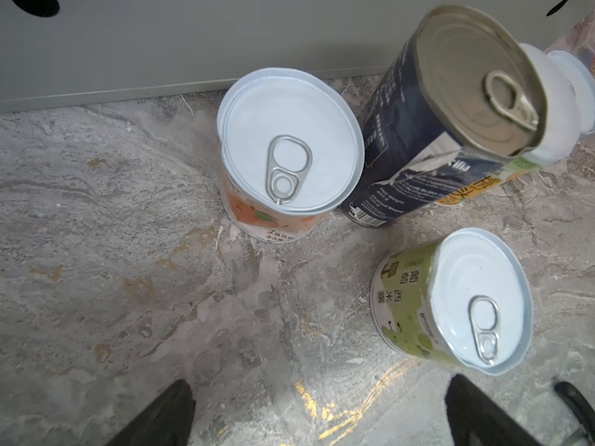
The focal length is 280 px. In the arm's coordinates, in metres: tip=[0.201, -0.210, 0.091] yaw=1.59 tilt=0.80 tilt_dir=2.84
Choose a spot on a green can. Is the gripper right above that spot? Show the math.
Green can: at (450, 290)
Going straight down, the gripper lands at: (274, 363)
Offset right in the image ≈ 0.084 m
Offset up in the image ≈ 0.037 m
Image right, in the arm's axes = (cos(yaw), sin(yaw)) = (cos(1.59), sin(1.59)) = (-0.019, 1.000)
Image up, in the arm's axes = (-sin(yaw), cos(yaw)) = (-1.000, -0.019)
Move = offset right · image right + offset up · image up = 0.084 · (-0.019, 1.000) + 0.037 · (-1.000, -0.019) = (-0.039, 0.083) m
Target = tip + move = (0.201, -0.210) + (-0.039, 0.083) = (0.162, -0.127) m
Length of the move = √((-0.039)² + 0.083²) = 0.092 m
Lined up (within 0.02 m)? 0.092 ≥ 0.02, so no
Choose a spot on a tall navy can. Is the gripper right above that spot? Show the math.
Tall navy can: at (453, 114)
Going straight down, the gripper lands at: (274, 363)
Offset right in the image ≈ 0.051 m
Offset up in the image ≈ 0.099 m
Image right, in the arm's axes = (cos(yaw), sin(yaw)) = (cos(1.59), sin(1.59)) = (-0.019, 1.000)
Image up, in the arm's axes = (-sin(yaw), cos(yaw)) = (-1.000, -0.019)
Move = offset right · image right + offset up · image up = 0.051 · (-0.019, 1.000) + 0.099 · (-1.000, -0.019) = (-0.100, 0.049) m
Target = tip + move = (0.201, -0.210) + (-0.100, 0.049) = (0.101, -0.161) m
Length of the move = √((-0.100)² + 0.049²) = 0.111 m
Lined up (within 0.02 m)? 0.111 ≥ 0.02, so no
